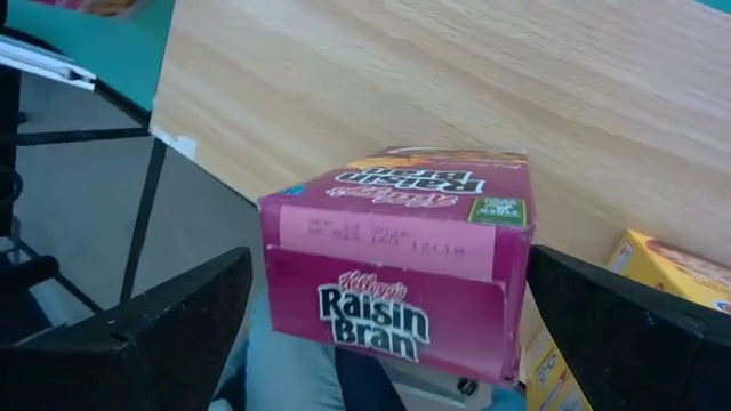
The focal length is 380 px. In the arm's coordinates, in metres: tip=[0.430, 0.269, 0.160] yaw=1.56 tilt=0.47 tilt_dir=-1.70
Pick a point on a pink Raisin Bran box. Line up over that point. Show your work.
Pink Raisin Bran box: at (399, 263)
Spot straight below the gripper: (400, 269)
Offset right in the picture ≈ 0.005 m
Offset up in the picture ≈ 0.008 m
Picture right, in the arm's axes = (cos(yaw), sin(yaw)) = (cos(1.56), sin(1.56)) = (0.011, 1.000)
Picture up, in the arm's axes = (-sin(yaw), cos(yaw)) = (-1.000, 0.011)
Move = offset right × picture right + offset up × picture up = 0.005 × (0.011, 1.000) + 0.008 × (-1.000, 0.011) = (-0.008, 0.005) m
New position = tip + move = (0.430, 0.269) + (-0.008, 0.005) = (0.422, 0.274) m
Length of the move = √((-0.008)² + 0.005²) = 0.009 m
Lined up before moving (within 0.02 m)? 0.009 < 0.02, so yes
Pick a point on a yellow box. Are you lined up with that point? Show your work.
Yellow box: at (674, 274)
Spot straight below the gripper: (400, 269)
Offset right in the picture ≈ 0.081 m
Offset up in the picture ≈ -0.014 m
Picture right, in the arm's axes = (cos(yaw), sin(yaw)) = (cos(1.56), sin(1.56)) = (0.011, 1.000)
Picture up, in the arm's axes = (-sin(yaw), cos(yaw)) = (-1.000, 0.011)
Move = offset right × picture right + offset up × picture up = 0.081 × (0.011, 1.000) + (-0.014) × (-1.000, 0.011) = (0.015, 0.081) m
New position = tip + move = (0.430, 0.269) + (0.015, 0.081) = (0.445, 0.350) m
Length of the move = √(0.015² + 0.081²) = 0.082 m
Lined up (within 0.02 m)? 0.082 ≥ 0.02, so no
